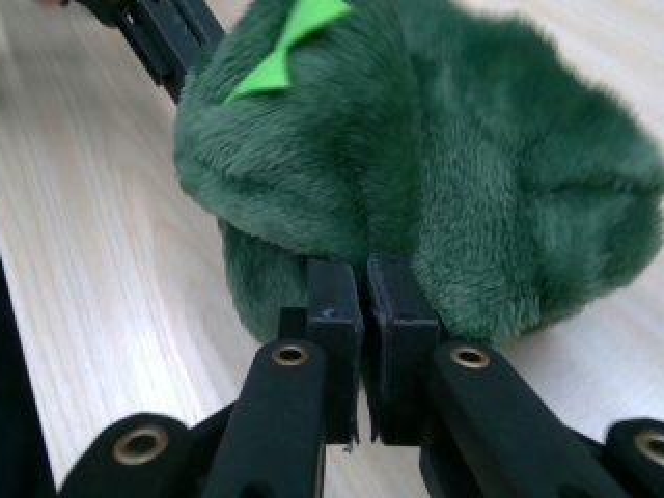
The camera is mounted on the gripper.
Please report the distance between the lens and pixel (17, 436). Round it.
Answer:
around 0.22m
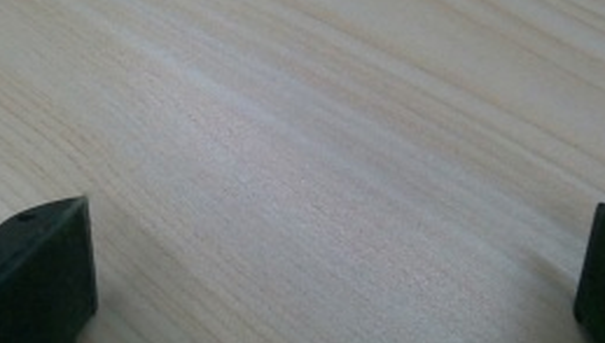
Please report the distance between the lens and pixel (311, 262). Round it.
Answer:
around 0.10m
